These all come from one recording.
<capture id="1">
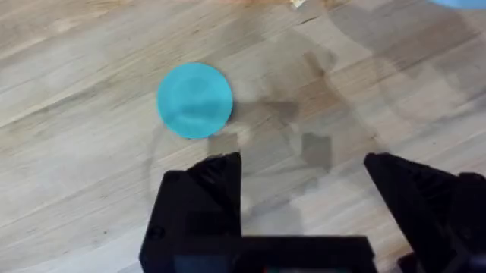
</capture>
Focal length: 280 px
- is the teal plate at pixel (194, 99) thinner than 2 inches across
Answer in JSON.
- {"estimate": false}
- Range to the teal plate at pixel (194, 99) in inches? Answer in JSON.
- {"estimate_in": 16.6}
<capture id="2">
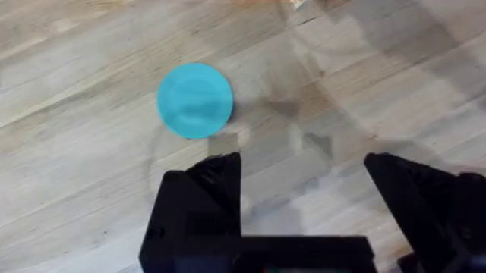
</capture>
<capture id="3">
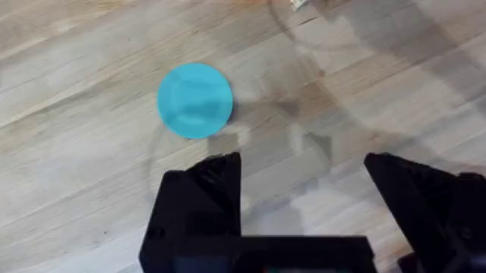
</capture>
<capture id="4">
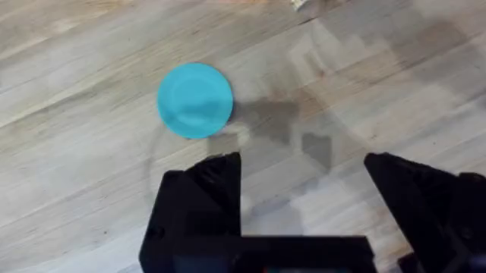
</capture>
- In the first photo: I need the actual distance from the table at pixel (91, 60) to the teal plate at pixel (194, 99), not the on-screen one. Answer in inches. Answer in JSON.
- {"estimate_in": 6.6}
